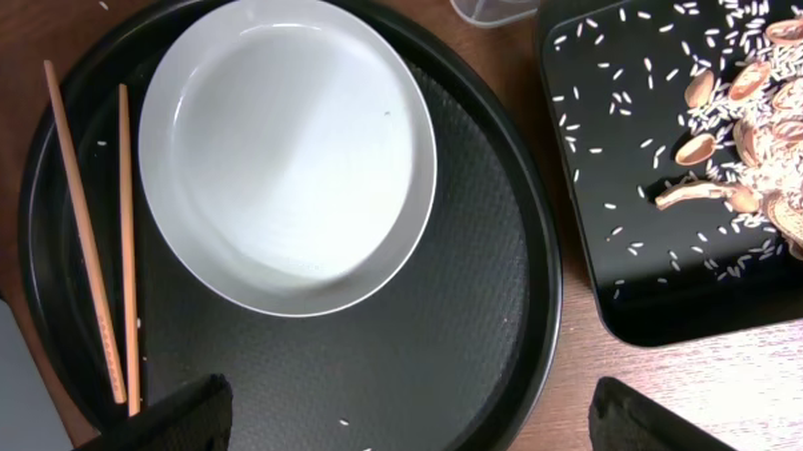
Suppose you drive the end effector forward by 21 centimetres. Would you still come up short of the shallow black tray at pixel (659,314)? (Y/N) N.
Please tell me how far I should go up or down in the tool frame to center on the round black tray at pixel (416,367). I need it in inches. Down: 4.9 inches.
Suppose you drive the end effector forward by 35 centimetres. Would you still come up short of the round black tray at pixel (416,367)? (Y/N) N.
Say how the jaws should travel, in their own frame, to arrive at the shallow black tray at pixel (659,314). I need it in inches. Right: 5.7 inches, down: 2.8 inches, forward: 5.4 inches.
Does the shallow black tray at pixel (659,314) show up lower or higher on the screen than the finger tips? Higher.
